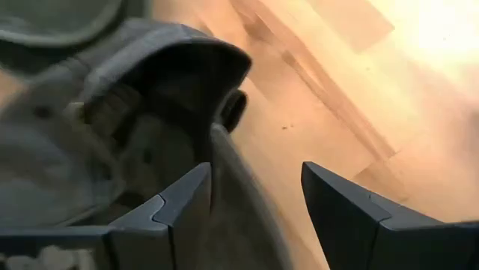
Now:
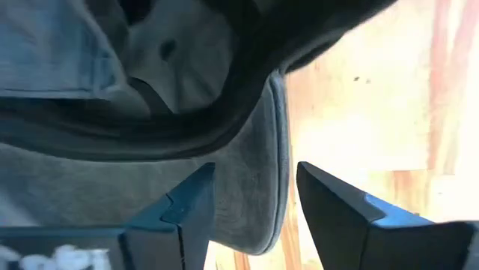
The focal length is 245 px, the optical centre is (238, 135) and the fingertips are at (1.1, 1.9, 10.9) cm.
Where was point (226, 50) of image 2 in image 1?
[189, 148]
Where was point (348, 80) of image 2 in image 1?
[279, 131]
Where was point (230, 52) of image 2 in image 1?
[191, 148]
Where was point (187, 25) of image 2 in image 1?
[156, 135]
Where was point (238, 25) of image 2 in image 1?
[190, 131]
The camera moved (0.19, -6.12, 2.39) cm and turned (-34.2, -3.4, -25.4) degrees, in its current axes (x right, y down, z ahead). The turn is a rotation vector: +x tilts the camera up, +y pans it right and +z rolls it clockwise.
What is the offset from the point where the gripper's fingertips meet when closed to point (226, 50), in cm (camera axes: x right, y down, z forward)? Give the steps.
Match in image 1: (189, 148)
Lens distortion: small
Corrected for the turn = (189, 148) rotated by (34.2, 3.4, 25.4) degrees = (232, -32)
Parallax in y = -32 − 50 = -82 px
Pixels from centre = -32 − 135 = -167 px
Depth = (focal length × move down − pixels from centre × move ahead) ÷ parallax = (245 × (-6.12) − (-167) × 2.39) ÷ (-82) = (-1499.4 − (-399.13)) ÷ (-82) = -1100.27 ÷ (-82) = 13.4 cm
Right of the camera = (x − centre x) × depth ÷ focal length = (226 − 238) × 13.4 ÷ 245 = -0.7 cm
Down from the camera = (y − centre y) × depth ÷ focal length = (50 − 135) × 13.4 ÷ 245 = -4.6 cm
Offset = (right, down, depth) − fingertips = (-0.7, -4.6, 13.4) − (1.1, 1.9, 10.9) = (-1.8, -6.5, 2.5) cm
Would closing now pinch that exact spot? no
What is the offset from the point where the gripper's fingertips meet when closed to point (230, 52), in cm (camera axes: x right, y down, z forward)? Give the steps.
Match in image 1: (191, 148)
Lens distortion: small
Corrected for the turn = (191, 148) rotated by (34.2, 3.4, 25.4) degrees = (234, -31)
Parallax in y = -31 − 52 = -83 px
Pixels from centre = -31 − 135 = -166 px
Depth = (focal length × move down − pixels from centre × move ahead) ÷ parallax = (245 × (-6.12) − (-166) × 2.39) ÷ (-83) = (-1499.4 − (-396.74)) ÷ (-83) = -1102.66 ÷ (-83) = 13.3 cm
Right of the camera = (x − centre x) × depth ÷ focal length = (230 − 238) × 13.3 ÷ 245 = -0.4 cm
Down from the camera = (y − centre y) × depth ÷ focal length = (52 − 135) × 13.3 ÷ 245 = -4.5 cm
Offset = (right, down, depth) − fingertips = (-0.4, -4.5, 13.3) − (1.1, 1.9, 10.9) = (-1.5, -6.4, 2.4) cm
Would closing now pinch that exact spot? no
